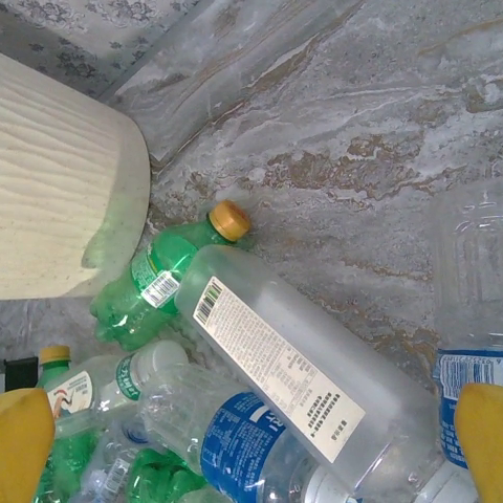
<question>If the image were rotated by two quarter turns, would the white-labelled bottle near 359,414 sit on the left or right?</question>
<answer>Left</answer>
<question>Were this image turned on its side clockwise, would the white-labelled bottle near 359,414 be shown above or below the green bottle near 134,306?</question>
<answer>Below</answer>
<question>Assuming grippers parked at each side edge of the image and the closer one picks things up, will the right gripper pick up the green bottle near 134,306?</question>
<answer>No</answer>
